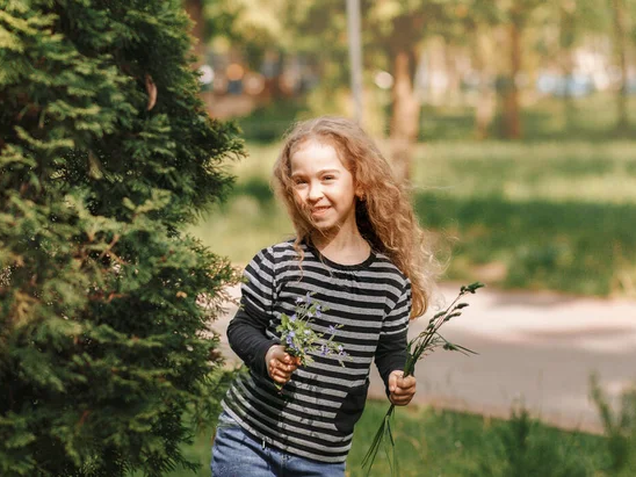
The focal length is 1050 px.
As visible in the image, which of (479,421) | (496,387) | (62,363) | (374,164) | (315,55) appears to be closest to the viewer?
(62,363)

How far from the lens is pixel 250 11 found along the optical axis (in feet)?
57.9

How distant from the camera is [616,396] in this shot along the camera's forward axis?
6.23m

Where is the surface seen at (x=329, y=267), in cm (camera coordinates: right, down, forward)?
(3, 8, 278)

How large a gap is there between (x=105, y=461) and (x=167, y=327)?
40 cm

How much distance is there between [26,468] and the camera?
2.27 meters

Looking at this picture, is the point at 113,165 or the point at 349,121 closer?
the point at 113,165

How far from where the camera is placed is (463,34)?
17767 millimetres

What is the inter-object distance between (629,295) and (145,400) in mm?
7907

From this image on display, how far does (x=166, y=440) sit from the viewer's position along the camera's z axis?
8.58 feet

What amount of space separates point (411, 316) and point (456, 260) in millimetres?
8377

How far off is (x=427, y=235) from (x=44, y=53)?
1.36 metres

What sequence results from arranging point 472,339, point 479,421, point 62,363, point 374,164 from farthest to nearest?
point 472,339 → point 479,421 → point 374,164 → point 62,363

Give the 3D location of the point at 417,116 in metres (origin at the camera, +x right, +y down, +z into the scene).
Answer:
(1.62, -1.99, 17.21)

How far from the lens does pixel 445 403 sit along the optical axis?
18.1 feet

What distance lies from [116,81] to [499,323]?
22.3ft

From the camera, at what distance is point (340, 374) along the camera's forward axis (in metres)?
2.73

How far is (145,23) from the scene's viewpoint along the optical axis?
8.24 ft

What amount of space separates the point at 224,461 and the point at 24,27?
122cm

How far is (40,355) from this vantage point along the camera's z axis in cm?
229

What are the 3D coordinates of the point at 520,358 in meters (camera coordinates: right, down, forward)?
(1.44, 0.85, 7.52)

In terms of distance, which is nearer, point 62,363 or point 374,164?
point 62,363

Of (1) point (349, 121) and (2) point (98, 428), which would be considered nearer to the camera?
(2) point (98, 428)
